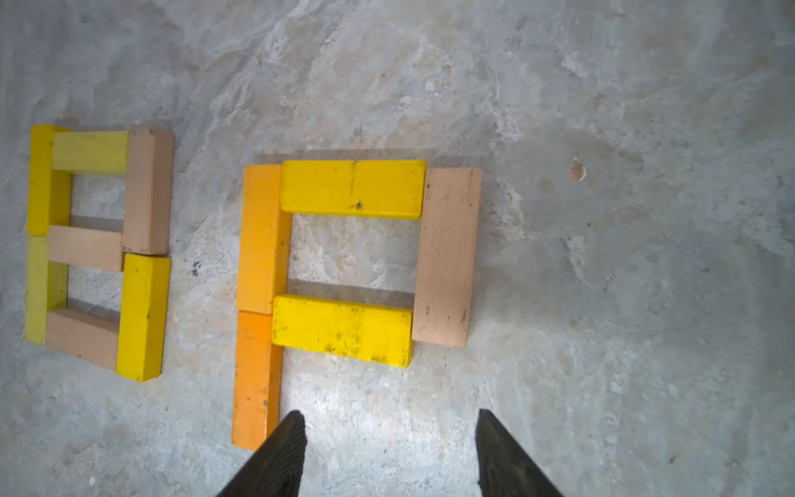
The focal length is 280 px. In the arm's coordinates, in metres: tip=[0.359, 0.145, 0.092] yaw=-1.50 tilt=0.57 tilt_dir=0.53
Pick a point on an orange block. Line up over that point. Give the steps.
Orange block: pixel (258, 368)
Where the gripper would land: (422, 356)
Offset right in the image ≈ -0.109 m
Offset up in the image ≈ -0.011 m
Image right, in the arm's axes = (cos(yaw), sin(yaw)) = (cos(-1.50), sin(-1.50)) = (0.071, -0.997)
Image up, in the arm's axes = (-sin(yaw), cos(yaw)) = (0.997, 0.071)
Move = offset right × image right + offset up × image up = -0.109 × (0.071, -0.997) + (-0.011) × (0.997, 0.071) = (-0.019, 0.108) m
Target = tip + move = (0.359, 0.145) + (-0.019, 0.108) = (0.340, 0.253) m
Distance to move = √((-0.019)² + 0.108²) = 0.110 m
Lined up already (within 0.02 m)? 0.110 ≥ 0.02, so no
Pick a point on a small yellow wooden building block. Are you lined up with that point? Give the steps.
Small yellow wooden building block: pixel (145, 287)
Where the gripper would land: (422, 356)
Offset right in the image ≈ -0.213 m
Offset up in the image ≈ 0.038 m
Image right, in the arm's axes = (cos(yaw), sin(yaw)) = (cos(-1.50), sin(-1.50)) = (0.071, -0.997)
Image up, in the arm's axes = (-sin(yaw), cos(yaw)) = (0.997, 0.071)
Move = offset right × image right + offset up × image up = -0.213 × (0.071, -0.997) + 0.038 × (0.997, 0.071) = (0.023, 0.215) m
Target = tip + move = (0.359, 0.145) + (0.023, 0.215) = (0.382, 0.360) m
Distance to move = √(0.023² + 0.215²) = 0.216 m
Lined up (within 0.02 m)? 0.216 ≥ 0.02, so no
